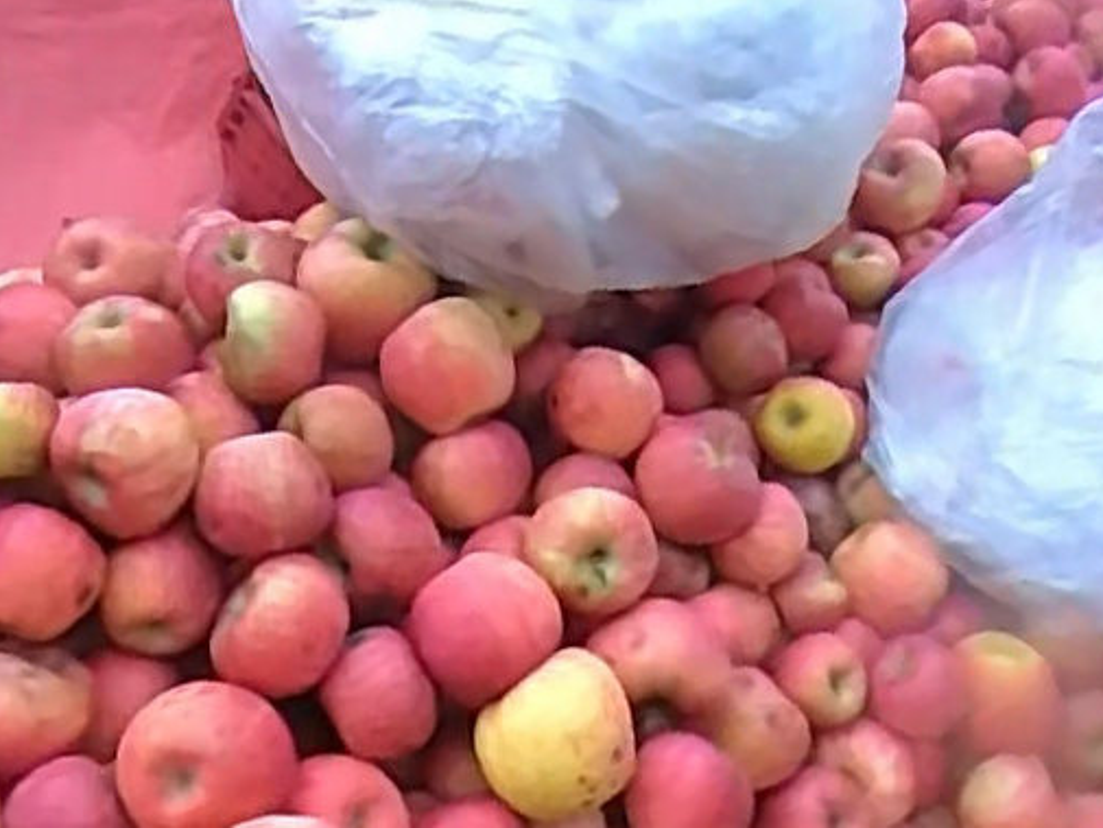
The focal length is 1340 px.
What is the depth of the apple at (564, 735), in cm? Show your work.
Opposite edges: (495, 795), (625, 692)
Real size: about 9.5 cm
Size in pixels = sqrt((625 - 495)^2 + (795 - 692)^2) = 166 px
Distance from the camera = focal length * real size / size in pixels = 1340 * 9.5 / 166 = 76.7 cm
